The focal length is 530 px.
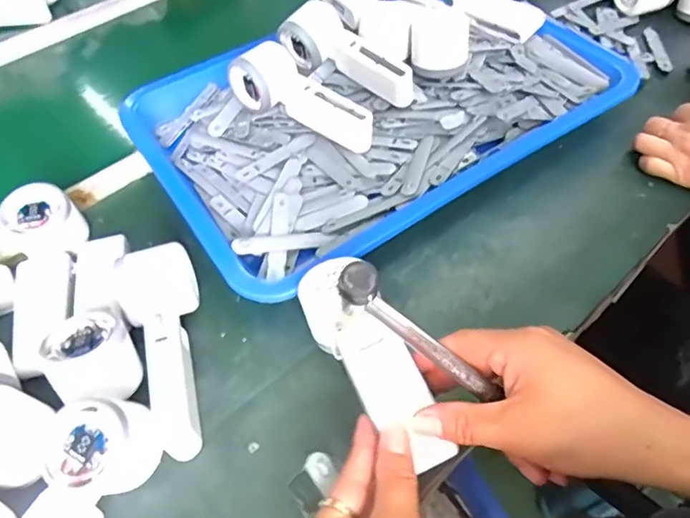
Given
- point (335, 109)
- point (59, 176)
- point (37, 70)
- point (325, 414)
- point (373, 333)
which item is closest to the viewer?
point (373, 333)

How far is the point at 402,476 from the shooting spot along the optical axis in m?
0.294

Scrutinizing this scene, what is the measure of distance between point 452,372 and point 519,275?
16.9 cm

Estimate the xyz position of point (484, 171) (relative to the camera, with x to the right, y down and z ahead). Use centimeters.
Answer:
(13.1, -8.3, 50.5)

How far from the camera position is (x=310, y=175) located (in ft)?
1.746

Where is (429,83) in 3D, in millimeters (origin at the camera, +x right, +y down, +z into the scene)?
(92, -190, 577)

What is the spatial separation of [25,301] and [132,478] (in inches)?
7.33

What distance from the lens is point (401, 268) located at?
46.7 cm

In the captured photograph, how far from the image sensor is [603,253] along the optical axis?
46.2 cm

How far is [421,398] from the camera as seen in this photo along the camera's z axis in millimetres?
330

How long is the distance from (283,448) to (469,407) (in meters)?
0.149

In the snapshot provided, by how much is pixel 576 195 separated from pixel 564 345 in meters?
0.258

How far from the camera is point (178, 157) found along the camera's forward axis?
559 mm

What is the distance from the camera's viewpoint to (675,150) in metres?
0.488

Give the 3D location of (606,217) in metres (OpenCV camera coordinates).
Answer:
(0.240, -0.038, 0.490)

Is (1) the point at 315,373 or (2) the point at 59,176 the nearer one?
(1) the point at 315,373

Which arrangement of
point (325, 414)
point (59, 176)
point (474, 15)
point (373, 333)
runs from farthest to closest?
point (59, 176) → point (474, 15) → point (325, 414) → point (373, 333)

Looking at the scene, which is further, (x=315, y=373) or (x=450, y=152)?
(x=450, y=152)

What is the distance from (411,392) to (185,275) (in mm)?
217

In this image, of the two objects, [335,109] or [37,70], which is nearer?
[335,109]

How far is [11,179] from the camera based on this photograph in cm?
100.0

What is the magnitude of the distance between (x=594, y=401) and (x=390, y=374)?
4.70 inches

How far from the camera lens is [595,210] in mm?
497
